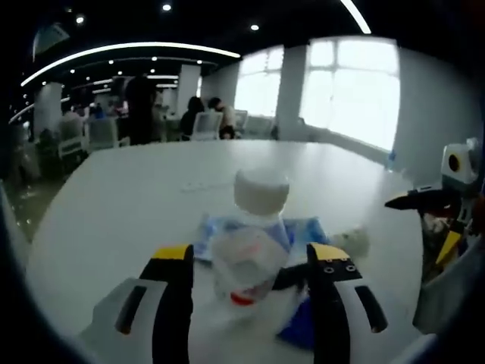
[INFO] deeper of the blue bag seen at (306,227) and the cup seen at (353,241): the blue bag
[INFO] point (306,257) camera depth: 0.196 m
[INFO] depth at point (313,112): 2.381 m
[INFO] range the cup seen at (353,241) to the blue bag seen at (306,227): 0.087 m
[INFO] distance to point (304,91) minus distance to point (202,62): -1.696 m
